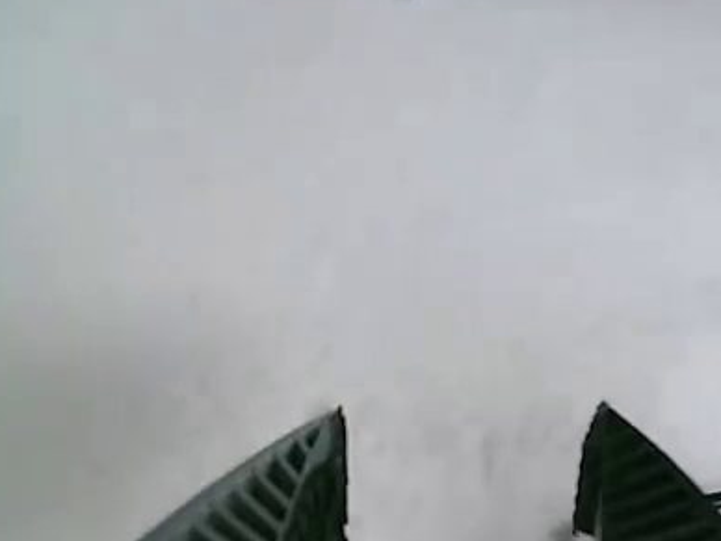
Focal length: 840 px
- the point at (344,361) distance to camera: 26.5 cm
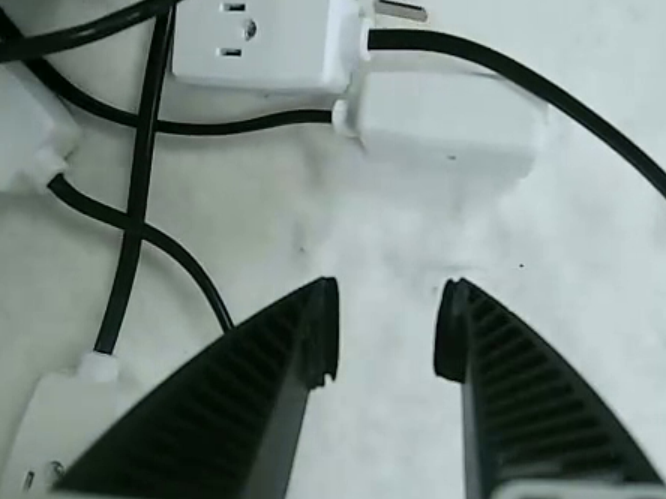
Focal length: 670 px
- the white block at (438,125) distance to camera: 16.8 cm
